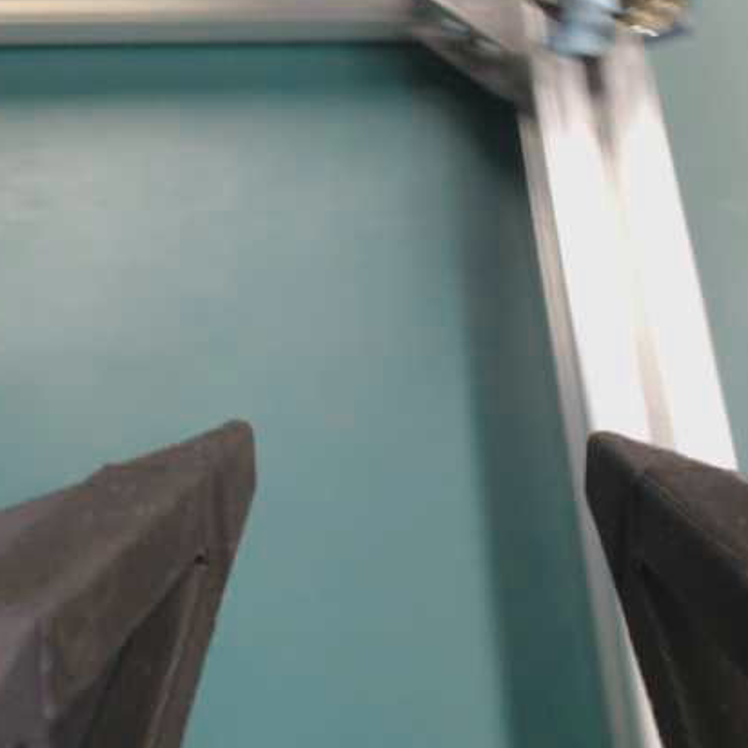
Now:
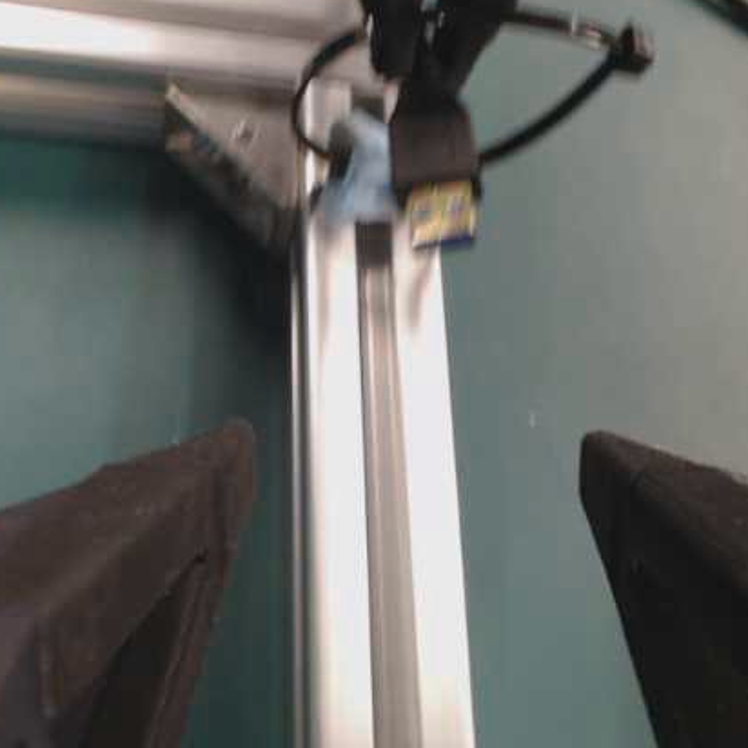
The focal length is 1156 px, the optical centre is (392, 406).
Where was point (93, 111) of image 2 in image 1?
[357, 13]
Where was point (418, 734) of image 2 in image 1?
[680, 416]
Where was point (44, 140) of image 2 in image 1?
[319, 45]
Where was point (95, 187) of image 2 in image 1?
[362, 75]
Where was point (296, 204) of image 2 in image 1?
[528, 54]
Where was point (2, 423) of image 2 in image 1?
[320, 245]
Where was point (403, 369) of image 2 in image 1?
[632, 158]
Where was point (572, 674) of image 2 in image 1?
out of view
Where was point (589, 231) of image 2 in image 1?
out of view
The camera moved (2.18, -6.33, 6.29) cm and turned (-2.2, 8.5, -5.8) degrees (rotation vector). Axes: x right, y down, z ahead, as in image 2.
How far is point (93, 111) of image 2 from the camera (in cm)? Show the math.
Same point in image 1: (357, 13)
Lens distortion: small
Corrected for the turn = (357, 13) rotated by (2.2, -8.5, 5.8) degrees = (226, -53)
Disparity in y = -53 - 111 = -164 px
Pixels from centre = -53 - 406 = -459 px
Depth = (focal length × move down - pixels from centre × move ahead) / disparity = (1156 × (-6.33) - (-459) × 6.29) / (-164) = (-7317.48 - (-2887.11)) / (-164) = -4430.37 / (-164) = 27.0 cm
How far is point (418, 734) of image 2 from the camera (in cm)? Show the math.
Same point in image 1: (680, 416)
Lens distortion: small
Corrected for the turn = (680, 416) rotated by (2.2, -8.5, 5.8) degrees = (503, 392)
Disparity in y = 392 - 734 = -342 px
Pixels from centre = 392 - 406 = -14 px
Depth = (focal length × move down - pixels from centre × move ahead) / disparity = (1156 × (-6.33) - (-14) × 6.29) / (-342) = (-7317.48 - (-88.06)) / (-342) = -7229.42 / (-342) = 21.1 cm
